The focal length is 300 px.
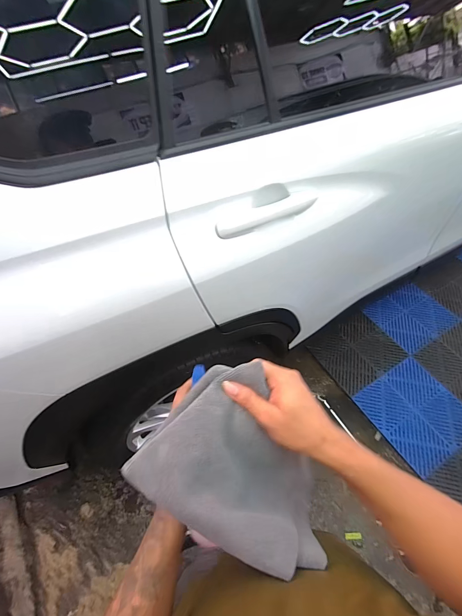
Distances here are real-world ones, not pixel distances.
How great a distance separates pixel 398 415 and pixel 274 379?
1.368m

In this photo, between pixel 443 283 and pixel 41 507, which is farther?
pixel 443 283

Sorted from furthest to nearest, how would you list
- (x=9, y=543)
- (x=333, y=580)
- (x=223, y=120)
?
(x=9, y=543) → (x=223, y=120) → (x=333, y=580)

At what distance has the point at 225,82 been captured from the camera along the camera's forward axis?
54.6 centimetres

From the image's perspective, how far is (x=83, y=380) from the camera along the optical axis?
0.622 meters

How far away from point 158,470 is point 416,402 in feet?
4.983

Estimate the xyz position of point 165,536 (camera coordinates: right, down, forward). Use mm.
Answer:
(-68, 239, 317)

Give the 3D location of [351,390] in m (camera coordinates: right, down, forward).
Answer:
(0.593, 0.408, 1.497)

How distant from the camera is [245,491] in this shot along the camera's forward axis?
0.331 metres

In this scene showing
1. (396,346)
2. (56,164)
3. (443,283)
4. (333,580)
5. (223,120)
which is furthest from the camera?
(443,283)

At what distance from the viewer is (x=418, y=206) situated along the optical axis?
1007mm

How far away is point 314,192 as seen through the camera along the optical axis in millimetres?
655

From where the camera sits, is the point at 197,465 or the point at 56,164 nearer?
the point at 197,465

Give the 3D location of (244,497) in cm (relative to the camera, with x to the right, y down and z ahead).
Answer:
(1.4, 20.5, 32.8)

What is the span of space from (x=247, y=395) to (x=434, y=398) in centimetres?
149.8

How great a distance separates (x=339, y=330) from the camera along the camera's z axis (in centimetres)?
162.6

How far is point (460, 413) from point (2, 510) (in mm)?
2012

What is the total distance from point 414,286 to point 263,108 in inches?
63.06

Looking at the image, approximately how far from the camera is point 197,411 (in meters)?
0.327

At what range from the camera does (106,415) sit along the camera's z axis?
88.6 cm

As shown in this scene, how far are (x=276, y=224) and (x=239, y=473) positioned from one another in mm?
482

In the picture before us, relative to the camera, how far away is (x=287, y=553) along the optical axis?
0.281m

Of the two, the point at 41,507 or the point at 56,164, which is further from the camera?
the point at 41,507
